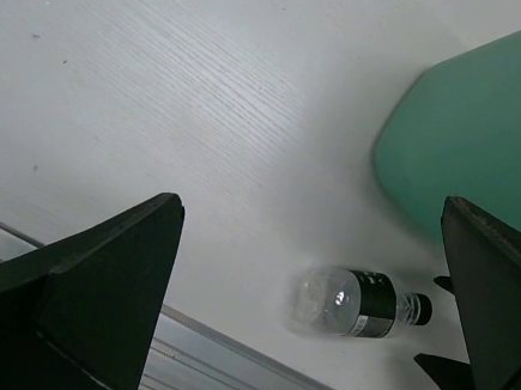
**Set the gripper width for the bottle @ (359, 300): how wide is it, in centimeters? No need to be exact.**
Roughly 6cm

**Please tell me how long the bottle @ (359, 300) is. Answer in centimeters. No need to be exact.**
Roughly 15cm

**How far does the camera sit from the bin @ (515, 135), in centimeters? No need to be exact.**
Roughly 32cm

